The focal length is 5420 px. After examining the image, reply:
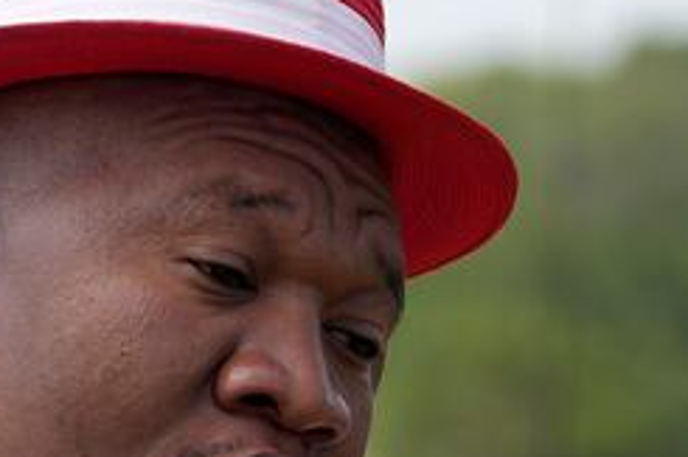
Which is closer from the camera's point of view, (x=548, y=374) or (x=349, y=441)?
(x=349, y=441)

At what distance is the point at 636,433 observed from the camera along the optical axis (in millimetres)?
28555

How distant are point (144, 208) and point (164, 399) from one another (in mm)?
190

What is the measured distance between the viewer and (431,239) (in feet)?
19.3

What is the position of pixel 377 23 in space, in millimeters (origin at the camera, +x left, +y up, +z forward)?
(-33, 203, 5376)

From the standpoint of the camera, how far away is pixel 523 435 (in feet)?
93.4

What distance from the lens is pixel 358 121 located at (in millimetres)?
5265

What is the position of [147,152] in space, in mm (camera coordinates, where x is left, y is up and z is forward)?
(178, 69, 4922)

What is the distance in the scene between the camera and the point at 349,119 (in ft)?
17.2

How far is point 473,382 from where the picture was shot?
28.1 meters

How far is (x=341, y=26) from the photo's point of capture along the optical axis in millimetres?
5172

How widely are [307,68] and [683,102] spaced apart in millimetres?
24859

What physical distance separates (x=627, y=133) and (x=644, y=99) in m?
0.30

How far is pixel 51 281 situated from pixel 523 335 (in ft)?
79.4

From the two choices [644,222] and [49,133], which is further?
[644,222]

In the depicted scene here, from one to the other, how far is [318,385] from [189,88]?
14.2 inches

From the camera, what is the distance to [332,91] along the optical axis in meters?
5.13

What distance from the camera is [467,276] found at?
31.0m

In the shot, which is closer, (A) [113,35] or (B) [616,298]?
(A) [113,35]

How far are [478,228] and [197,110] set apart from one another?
35.4 inches

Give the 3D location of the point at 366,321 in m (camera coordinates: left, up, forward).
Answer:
(-0.02, -0.09, 5.08)
